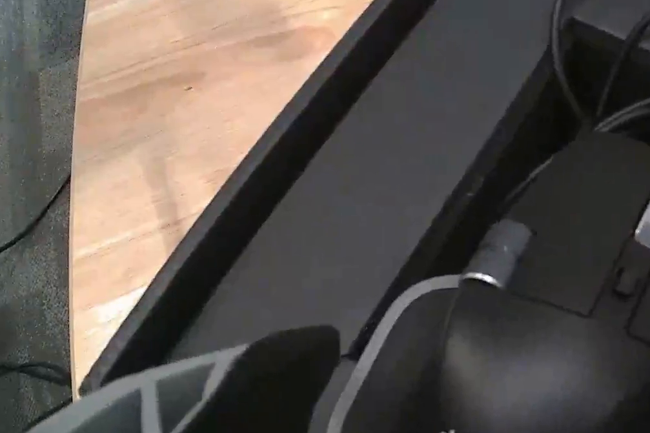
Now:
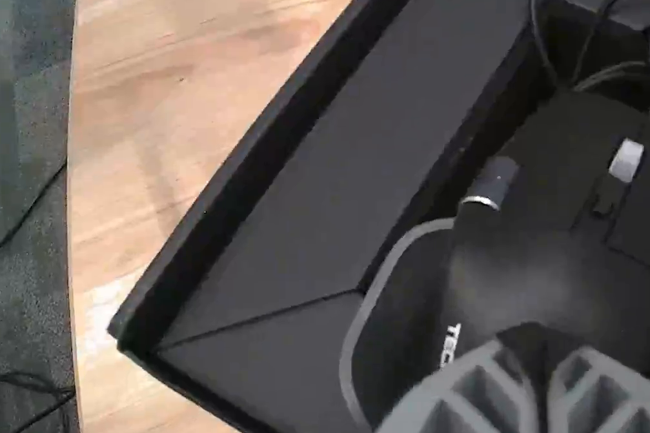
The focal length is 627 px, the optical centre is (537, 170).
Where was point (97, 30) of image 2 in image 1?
[107, 33]
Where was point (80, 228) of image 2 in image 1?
[83, 241]
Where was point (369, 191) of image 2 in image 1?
[369, 239]
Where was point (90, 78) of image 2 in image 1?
[97, 84]
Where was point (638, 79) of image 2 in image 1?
out of view
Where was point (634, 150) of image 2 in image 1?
out of view
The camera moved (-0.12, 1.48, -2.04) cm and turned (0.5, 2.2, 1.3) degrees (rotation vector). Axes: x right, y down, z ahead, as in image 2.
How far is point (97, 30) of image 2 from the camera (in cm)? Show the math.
In image 1: (107, 33)
Lens distortion: too large to triangulate
Estimated depth ≈ 38.4 cm
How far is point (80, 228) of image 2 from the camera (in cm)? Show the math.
In image 1: (83, 241)
Lens distortion: too large to triangulate
Estimated depth ≈ 32.2 cm
